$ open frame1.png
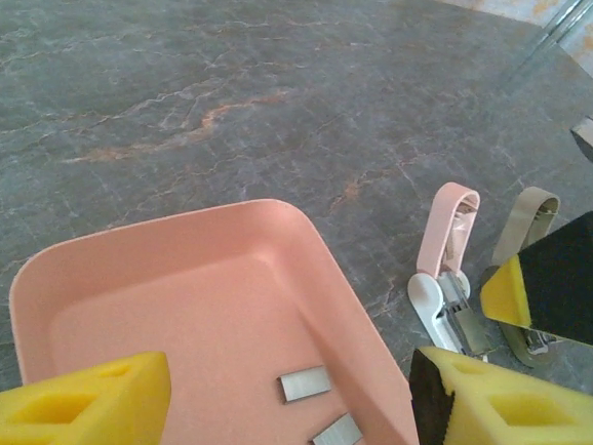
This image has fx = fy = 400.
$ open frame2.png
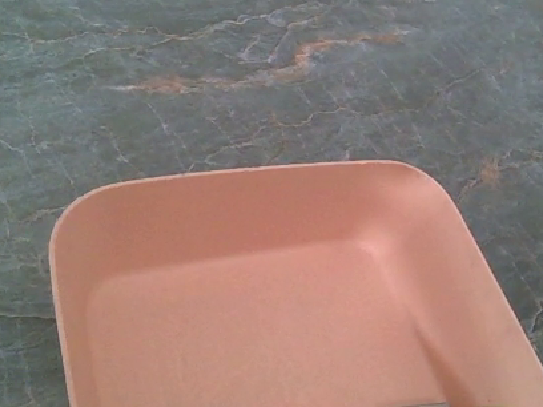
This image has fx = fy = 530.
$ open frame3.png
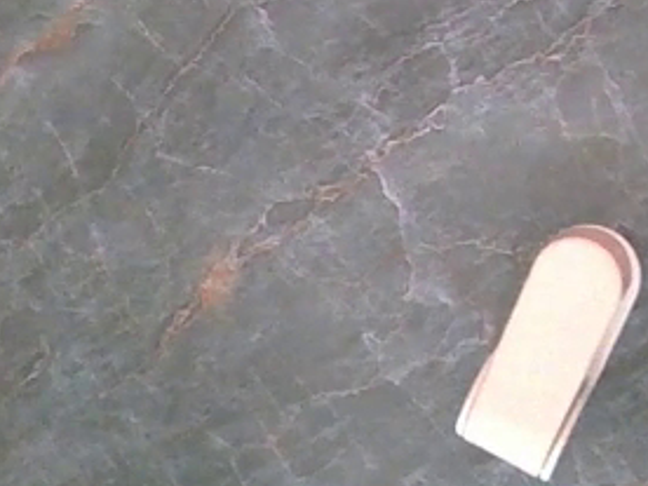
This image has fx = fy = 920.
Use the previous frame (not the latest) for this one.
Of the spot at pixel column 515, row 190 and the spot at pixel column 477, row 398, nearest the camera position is the spot at pixel column 477, row 398.
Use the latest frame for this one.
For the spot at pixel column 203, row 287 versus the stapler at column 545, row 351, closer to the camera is the stapler at column 545, row 351.
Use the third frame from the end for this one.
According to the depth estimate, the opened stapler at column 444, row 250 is 240 mm from the camera.
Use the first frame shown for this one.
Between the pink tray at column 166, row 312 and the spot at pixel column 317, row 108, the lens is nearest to the pink tray at column 166, row 312.
